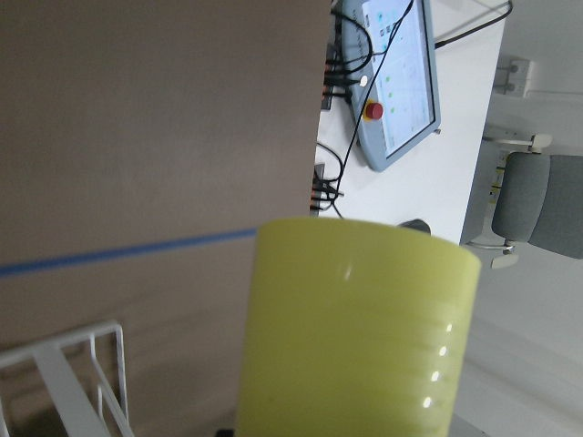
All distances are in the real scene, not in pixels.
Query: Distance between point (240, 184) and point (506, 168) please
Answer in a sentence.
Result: Taking depth into account, point (240, 184) and point (506, 168) are 74.2 inches apart.
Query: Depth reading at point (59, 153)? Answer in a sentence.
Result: From the lens, point (59, 153) is about 13.2 inches away.
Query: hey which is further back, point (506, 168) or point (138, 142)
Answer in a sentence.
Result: Looking at point (506, 168) and point (138, 142), the one further back is point (506, 168).
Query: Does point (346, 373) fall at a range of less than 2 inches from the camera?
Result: No.
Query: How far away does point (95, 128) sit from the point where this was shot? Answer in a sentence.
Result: The depth at point (95, 128) is 13.7 inches.
